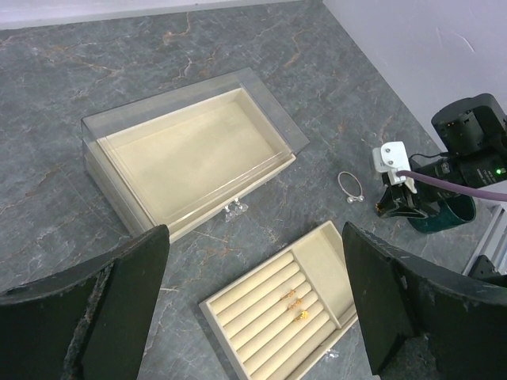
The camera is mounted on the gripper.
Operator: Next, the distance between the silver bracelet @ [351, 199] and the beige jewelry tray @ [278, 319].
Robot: 0.257 meters
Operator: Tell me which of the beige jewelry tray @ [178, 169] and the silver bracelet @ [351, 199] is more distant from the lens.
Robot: The silver bracelet
